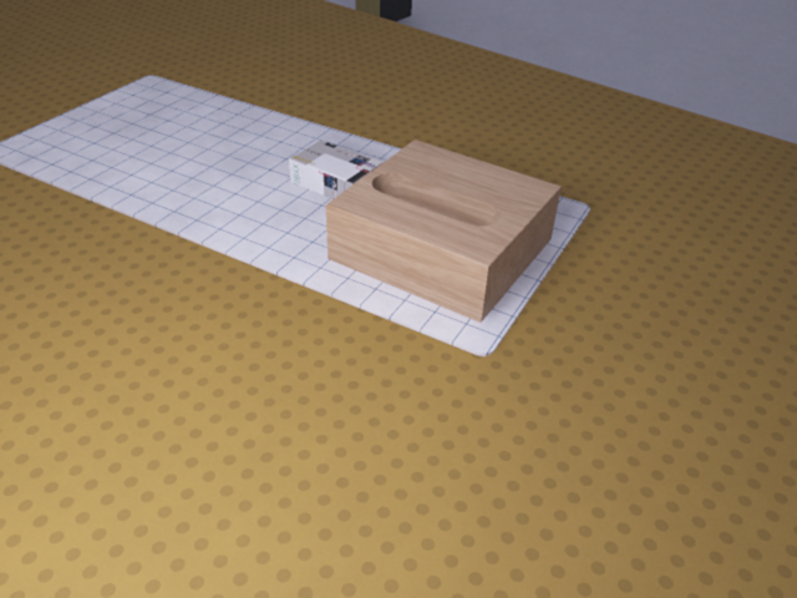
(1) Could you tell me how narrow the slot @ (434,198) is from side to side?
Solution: 0.03 m
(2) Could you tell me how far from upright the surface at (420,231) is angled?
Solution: 90 deg
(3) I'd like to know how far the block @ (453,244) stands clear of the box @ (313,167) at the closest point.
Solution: 0.03 m
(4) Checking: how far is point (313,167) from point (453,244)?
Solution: 0.20 m
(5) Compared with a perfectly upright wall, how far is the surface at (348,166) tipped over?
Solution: 90 deg
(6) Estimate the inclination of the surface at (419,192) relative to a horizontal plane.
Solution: 90 deg
